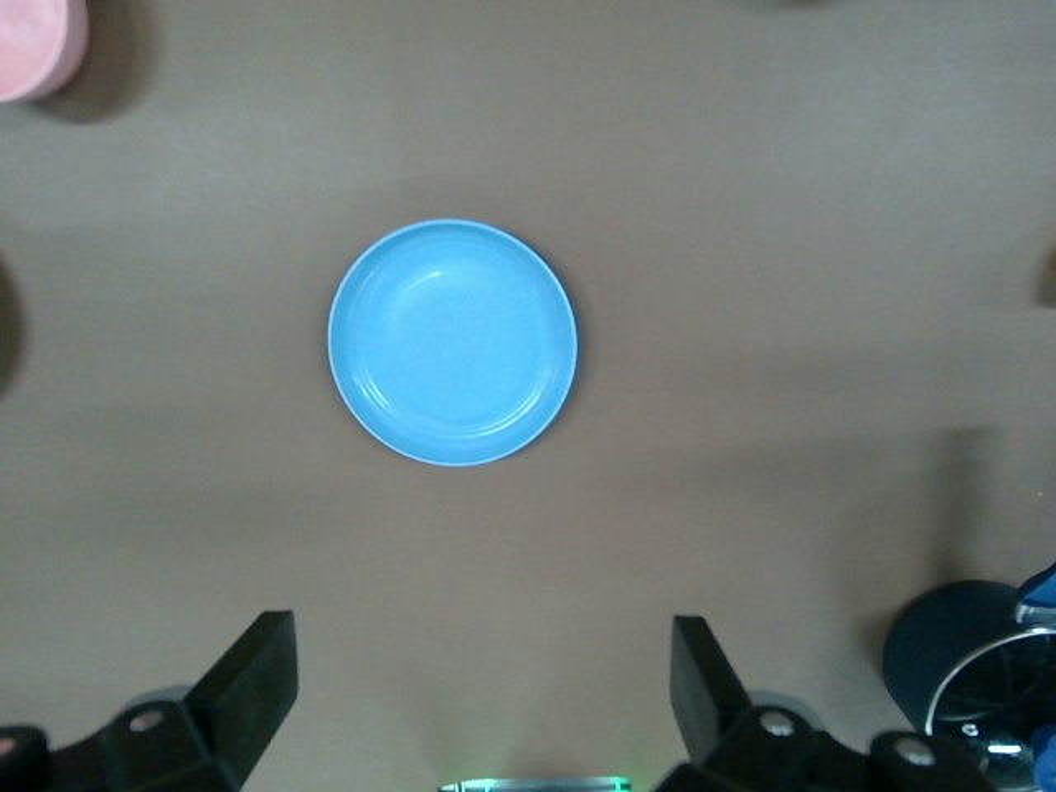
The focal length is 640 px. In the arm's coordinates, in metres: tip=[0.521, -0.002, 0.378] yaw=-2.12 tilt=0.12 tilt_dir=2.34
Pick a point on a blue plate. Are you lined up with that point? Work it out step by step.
Blue plate: pixel (452, 322)
Spot straight below the gripper: (527, 366)
Error right in the picture ≈ -0.060 m
Error up in the picture ≈ 0.037 m
Picture right, in the arm's axes = (cos(yaw), sin(yaw)) = (cos(-2.12), sin(-2.12)) = (-0.522, -0.853)
Picture up, in the arm's axes = (-sin(yaw), cos(yaw)) = (0.853, -0.522)
Move = error right × picture right + error up × picture up = -0.060 × (-0.522, -0.853) + 0.037 × (0.853, -0.522) = (0.063, 0.032) m
Target = tip + move = (0.521, -0.002) + (0.063, 0.032) = (0.584, 0.030) m
Distance to move = √(0.063² + 0.032²) = 0.071 m
Lined up (within 0.02 m)? 0.071 ≥ 0.02, so no
